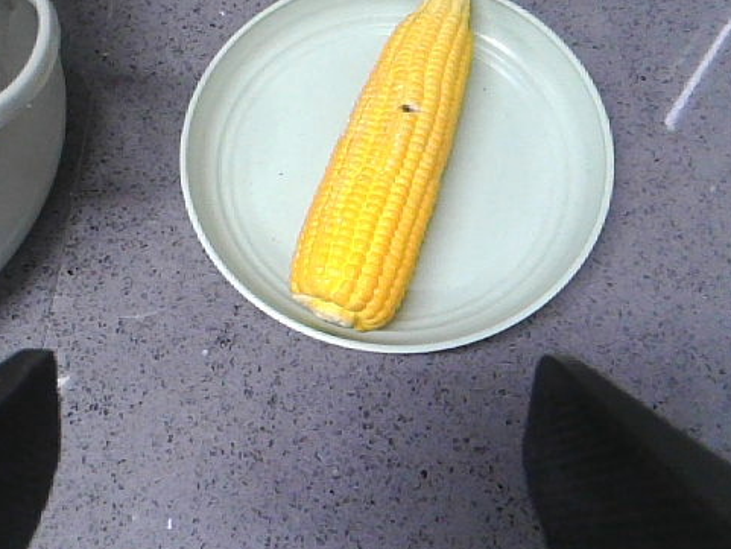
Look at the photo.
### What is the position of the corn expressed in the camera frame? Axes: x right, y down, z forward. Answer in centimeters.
(2.5, 0.4, 30.9)

